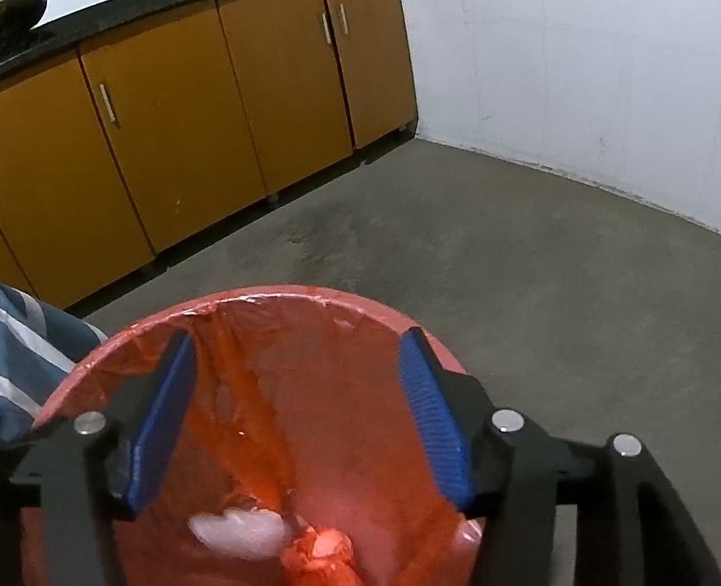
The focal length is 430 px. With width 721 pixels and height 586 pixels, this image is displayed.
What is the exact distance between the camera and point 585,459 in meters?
0.073

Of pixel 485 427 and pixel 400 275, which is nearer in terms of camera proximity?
pixel 485 427

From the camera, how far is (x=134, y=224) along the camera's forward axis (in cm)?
107.6

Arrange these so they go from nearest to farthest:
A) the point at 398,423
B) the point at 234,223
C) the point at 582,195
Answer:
the point at 398,423 → the point at 582,195 → the point at 234,223

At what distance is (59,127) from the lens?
2.679 ft

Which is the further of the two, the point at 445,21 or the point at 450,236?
the point at 445,21

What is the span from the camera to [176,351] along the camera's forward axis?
0.327 ft

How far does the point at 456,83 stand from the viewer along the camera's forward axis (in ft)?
4.632

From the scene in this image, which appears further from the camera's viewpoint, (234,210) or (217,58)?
(234,210)

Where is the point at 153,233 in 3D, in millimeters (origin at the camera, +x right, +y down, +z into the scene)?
(-590, -160, 1129)

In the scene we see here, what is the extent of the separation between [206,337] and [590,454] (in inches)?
11.20

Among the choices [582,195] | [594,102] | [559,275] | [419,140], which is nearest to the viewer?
[559,275]

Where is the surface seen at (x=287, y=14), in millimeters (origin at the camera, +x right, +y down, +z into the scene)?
(-198, -830, 1089)

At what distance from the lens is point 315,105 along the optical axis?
1.304 meters

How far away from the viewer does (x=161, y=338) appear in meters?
0.293

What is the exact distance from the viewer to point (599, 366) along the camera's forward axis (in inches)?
29.61

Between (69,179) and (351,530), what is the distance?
104.0 cm

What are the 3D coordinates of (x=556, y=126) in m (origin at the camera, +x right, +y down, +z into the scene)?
(0.656, -0.506, 1.226)

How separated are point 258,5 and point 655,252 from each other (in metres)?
1.307

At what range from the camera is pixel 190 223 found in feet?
3.932

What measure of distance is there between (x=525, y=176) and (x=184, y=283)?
44.81 inches

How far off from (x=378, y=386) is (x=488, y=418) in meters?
0.216

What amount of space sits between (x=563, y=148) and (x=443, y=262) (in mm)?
625
